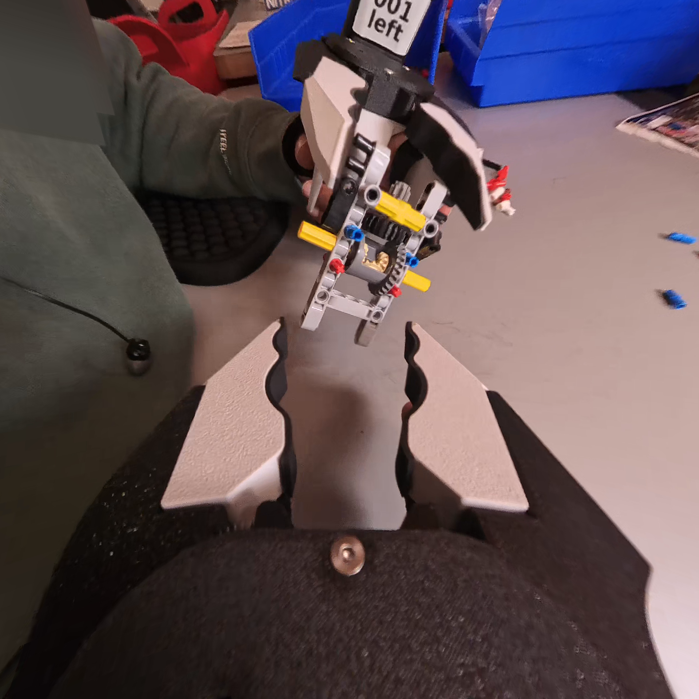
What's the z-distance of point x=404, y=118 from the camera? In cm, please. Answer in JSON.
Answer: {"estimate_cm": 18.3}
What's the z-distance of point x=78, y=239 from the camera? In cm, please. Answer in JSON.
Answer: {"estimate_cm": 16.4}
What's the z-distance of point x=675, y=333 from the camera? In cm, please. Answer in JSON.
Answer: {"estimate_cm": 19.0}
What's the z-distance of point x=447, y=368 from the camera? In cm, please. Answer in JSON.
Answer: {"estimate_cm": 10.0}
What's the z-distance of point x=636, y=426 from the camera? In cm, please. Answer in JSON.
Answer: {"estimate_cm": 16.2}
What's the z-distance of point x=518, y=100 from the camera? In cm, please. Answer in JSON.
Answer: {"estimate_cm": 39.1}
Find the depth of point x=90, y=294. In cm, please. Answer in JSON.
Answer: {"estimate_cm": 16.4}
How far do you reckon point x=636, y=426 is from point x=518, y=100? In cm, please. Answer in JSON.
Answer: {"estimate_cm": 44.4}
